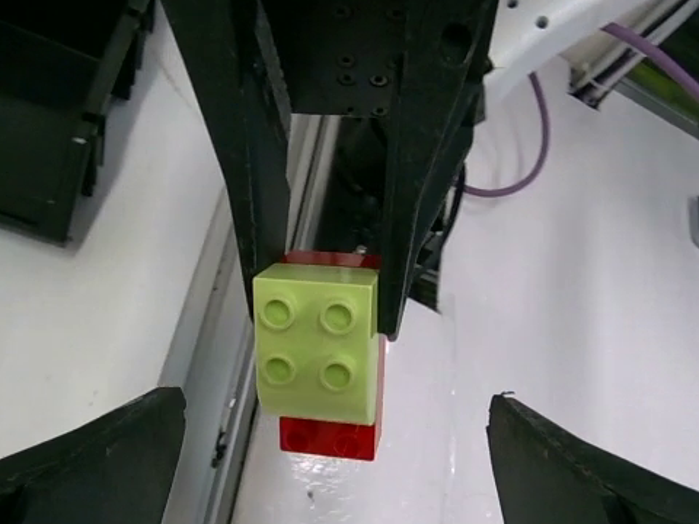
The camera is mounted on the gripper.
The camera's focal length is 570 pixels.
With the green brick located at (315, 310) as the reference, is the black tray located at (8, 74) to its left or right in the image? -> Left
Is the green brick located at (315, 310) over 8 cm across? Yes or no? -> No
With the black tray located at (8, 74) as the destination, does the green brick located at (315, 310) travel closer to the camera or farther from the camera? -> Farther
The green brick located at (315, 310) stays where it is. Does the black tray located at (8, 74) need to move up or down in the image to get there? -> Down
